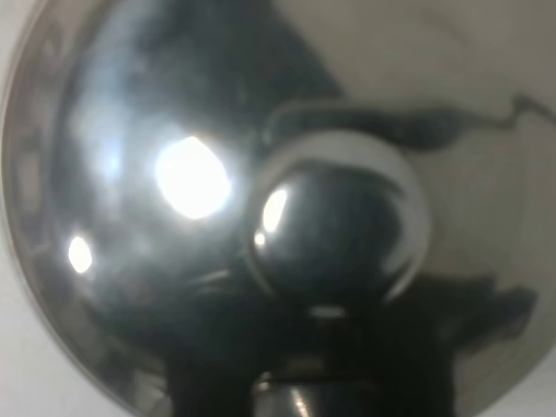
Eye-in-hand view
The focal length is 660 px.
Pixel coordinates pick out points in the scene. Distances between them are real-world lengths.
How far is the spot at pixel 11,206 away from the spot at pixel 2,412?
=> The direct distance between the spot at pixel 11,206 and the spot at pixel 2,412 works out to 56 millimeters.
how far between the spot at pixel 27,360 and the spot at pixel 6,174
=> Measured point to point, the spot at pixel 27,360 and the spot at pixel 6,174 are 50 millimeters apart.
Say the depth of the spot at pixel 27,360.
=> The depth of the spot at pixel 27,360 is 180 millimeters.
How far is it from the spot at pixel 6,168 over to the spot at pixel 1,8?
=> The 3D distance between the spot at pixel 6,168 and the spot at pixel 1,8 comes to 41 millimeters.
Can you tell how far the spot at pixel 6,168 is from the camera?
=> The spot at pixel 6,168 is at a depth of 172 millimeters.
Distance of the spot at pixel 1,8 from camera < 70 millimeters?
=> no
